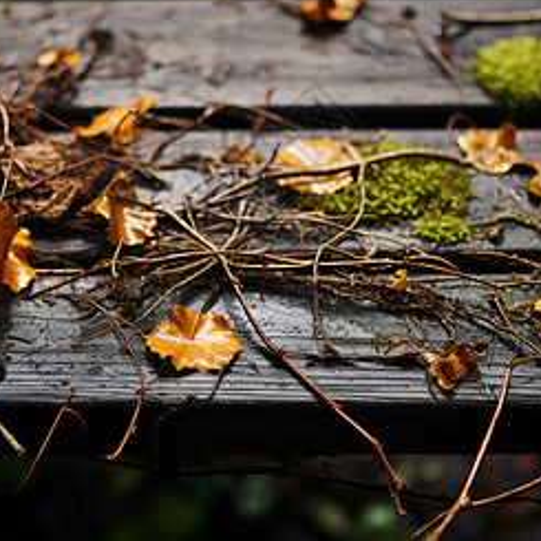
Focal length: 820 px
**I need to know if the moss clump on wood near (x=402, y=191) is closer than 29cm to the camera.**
nope

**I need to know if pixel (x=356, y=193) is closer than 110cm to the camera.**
yep

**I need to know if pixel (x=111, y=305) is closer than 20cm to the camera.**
nope

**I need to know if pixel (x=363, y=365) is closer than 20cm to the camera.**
nope

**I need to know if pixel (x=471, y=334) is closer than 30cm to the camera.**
nope

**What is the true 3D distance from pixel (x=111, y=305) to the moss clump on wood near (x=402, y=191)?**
7.4in

